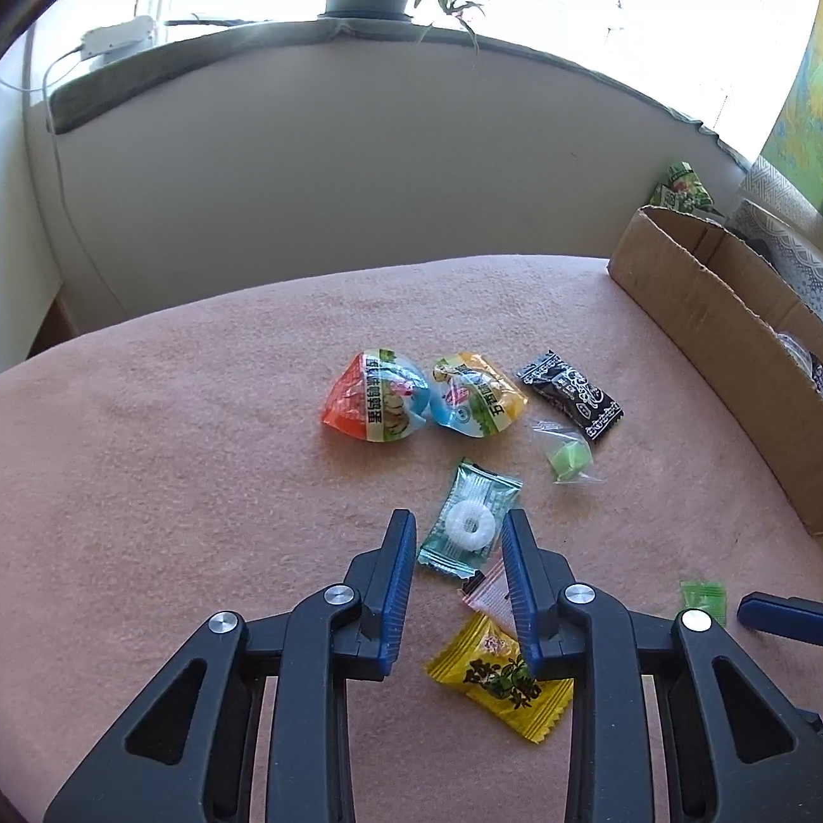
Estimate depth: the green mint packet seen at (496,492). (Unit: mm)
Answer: 145 mm
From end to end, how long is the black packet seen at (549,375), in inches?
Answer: 2.0 in
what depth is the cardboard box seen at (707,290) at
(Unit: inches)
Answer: 7.6 in
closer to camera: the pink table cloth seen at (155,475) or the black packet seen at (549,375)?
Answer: the pink table cloth
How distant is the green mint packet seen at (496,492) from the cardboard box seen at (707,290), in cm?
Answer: 18.0 cm
